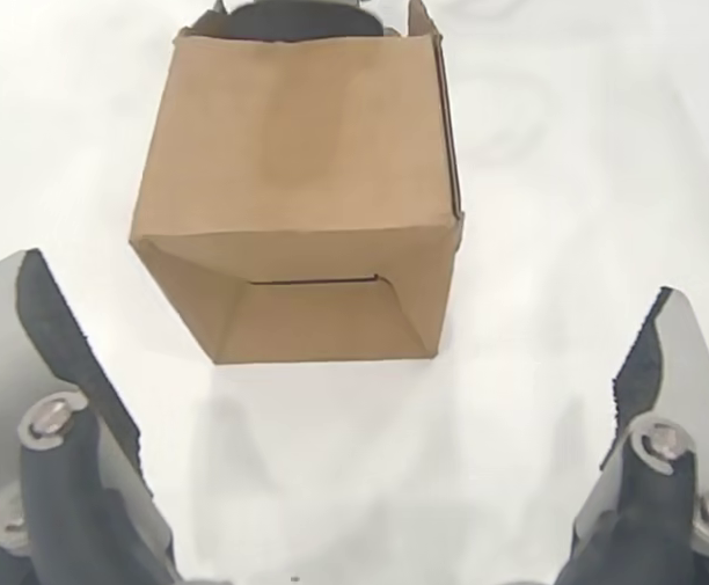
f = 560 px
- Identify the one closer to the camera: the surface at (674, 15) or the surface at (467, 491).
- The surface at (467, 491).
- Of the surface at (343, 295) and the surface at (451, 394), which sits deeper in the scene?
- The surface at (451, 394).
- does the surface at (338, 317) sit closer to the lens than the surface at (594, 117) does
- Yep.
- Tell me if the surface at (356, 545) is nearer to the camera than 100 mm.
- Nope.
